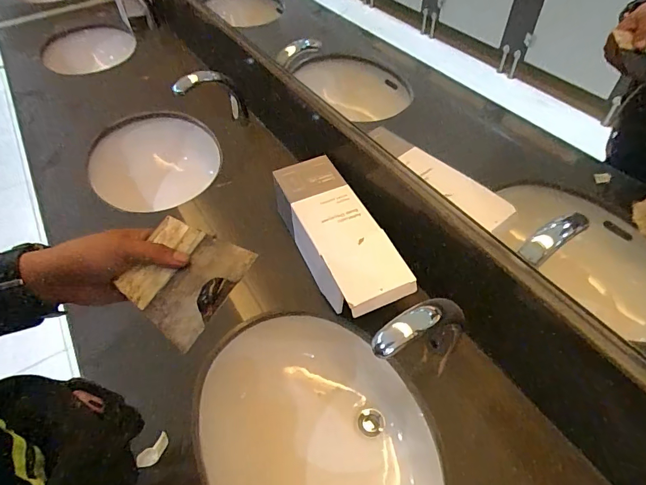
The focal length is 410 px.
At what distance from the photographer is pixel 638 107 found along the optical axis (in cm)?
84.0

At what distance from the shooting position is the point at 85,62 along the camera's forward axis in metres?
1.55

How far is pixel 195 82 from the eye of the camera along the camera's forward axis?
1.00m

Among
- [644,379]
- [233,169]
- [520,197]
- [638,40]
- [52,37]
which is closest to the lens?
[644,379]

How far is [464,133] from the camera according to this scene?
1211 millimetres

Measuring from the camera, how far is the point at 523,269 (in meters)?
0.54

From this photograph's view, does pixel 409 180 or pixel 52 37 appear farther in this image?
pixel 52 37

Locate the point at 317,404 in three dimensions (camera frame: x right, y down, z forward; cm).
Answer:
(-1.0, 31.6, 79.4)

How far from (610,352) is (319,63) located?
1219 mm

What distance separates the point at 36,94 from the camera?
1.20m

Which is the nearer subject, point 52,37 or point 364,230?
point 364,230

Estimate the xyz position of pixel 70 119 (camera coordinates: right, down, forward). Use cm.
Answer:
(-75.7, -37.0, 122.2)

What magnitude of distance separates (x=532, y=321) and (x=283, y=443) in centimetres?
48.1

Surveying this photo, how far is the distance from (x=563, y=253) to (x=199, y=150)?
1031 millimetres

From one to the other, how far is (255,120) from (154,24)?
689mm

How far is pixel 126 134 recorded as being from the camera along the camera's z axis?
121.9 cm

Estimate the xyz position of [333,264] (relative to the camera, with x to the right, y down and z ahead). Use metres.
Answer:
(0.017, 0.037, 0.679)

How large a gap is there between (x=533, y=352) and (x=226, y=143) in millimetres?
945

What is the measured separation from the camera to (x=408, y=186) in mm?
660

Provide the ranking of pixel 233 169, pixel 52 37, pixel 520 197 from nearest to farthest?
pixel 520 197 → pixel 233 169 → pixel 52 37

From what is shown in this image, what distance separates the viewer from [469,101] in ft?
4.08

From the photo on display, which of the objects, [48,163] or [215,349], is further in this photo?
[48,163]

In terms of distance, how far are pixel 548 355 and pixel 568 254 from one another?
1.515 feet
